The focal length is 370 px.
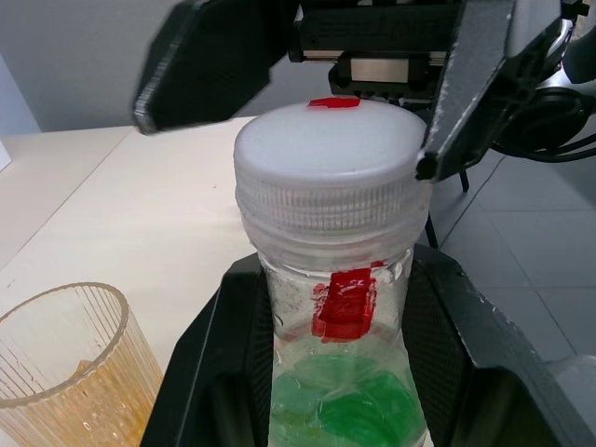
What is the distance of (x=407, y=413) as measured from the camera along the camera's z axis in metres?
0.092

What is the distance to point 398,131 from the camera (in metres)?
0.065

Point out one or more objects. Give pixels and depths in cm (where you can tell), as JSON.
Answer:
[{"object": "ribbed glass", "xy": [64, 373]}, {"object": "white cap", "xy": [331, 149], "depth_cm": 6.2}]

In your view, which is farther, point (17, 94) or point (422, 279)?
point (17, 94)

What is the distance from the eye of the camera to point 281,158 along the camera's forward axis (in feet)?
0.199

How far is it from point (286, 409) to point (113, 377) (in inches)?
4.36

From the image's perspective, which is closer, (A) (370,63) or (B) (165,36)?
(B) (165,36)

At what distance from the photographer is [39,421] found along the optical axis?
15.3 cm

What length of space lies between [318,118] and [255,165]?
0.066 ft

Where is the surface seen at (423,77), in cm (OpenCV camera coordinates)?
(3.6, -4.1, 10.5)

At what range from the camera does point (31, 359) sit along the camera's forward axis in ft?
0.605

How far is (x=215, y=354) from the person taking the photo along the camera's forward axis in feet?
0.199

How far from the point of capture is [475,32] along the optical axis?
65 millimetres

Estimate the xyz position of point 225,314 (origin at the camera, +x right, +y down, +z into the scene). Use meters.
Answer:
(-0.013, 0.016, 0.067)

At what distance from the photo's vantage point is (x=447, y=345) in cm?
6.2

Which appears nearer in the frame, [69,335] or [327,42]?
[327,42]

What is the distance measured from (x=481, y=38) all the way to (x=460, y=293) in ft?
0.149
